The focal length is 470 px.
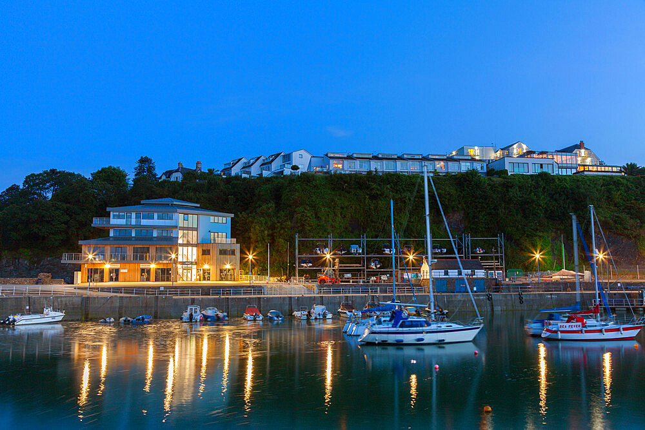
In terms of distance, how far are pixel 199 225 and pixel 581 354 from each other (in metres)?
52.7

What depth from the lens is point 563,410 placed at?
64.7ft

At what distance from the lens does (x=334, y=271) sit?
71.6 m

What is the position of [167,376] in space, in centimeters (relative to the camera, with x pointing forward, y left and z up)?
(2523, 829, -865)

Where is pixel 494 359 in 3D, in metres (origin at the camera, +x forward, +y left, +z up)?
(30.39, -11.06, -9.30)

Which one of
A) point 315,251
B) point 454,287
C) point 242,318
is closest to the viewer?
point 242,318

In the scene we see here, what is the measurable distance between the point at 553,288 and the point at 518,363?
36801 mm

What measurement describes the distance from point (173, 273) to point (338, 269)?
2569 cm

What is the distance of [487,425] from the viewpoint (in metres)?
17.9

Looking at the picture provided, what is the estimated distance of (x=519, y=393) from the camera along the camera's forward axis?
2242cm

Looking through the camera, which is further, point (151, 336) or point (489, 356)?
point (151, 336)

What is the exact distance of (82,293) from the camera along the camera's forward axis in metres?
49.2

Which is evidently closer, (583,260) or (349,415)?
(349,415)

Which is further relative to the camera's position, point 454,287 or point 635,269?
point 635,269

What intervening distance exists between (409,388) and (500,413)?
16.7 ft

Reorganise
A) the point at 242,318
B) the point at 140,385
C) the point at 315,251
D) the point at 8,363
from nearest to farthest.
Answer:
the point at 140,385, the point at 8,363, the point at 242,318, the point at 315,251

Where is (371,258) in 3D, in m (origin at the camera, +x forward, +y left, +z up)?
(77.69, -8.12, -7.11)

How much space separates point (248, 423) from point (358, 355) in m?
14.6

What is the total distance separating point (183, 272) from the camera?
214 ft

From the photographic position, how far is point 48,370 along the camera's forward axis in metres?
26.8

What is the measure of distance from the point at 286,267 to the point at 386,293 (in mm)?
22865

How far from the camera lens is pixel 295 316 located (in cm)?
5025

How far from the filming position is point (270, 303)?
51344 millimetres
